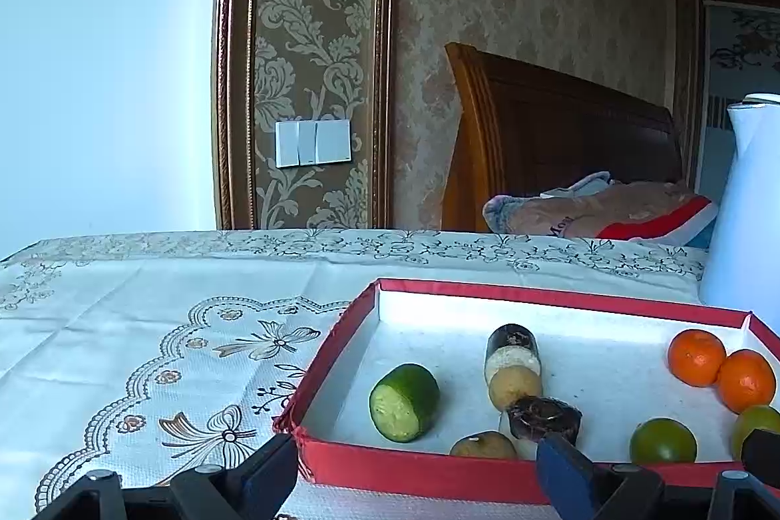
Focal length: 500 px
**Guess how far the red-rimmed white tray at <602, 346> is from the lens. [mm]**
361mm

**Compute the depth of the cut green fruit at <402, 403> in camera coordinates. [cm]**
24.6cm

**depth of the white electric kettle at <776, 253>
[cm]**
38.6cm

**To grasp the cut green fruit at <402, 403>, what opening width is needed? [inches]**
1.6in

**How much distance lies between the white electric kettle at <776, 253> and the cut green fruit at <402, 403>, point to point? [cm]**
39.4cm

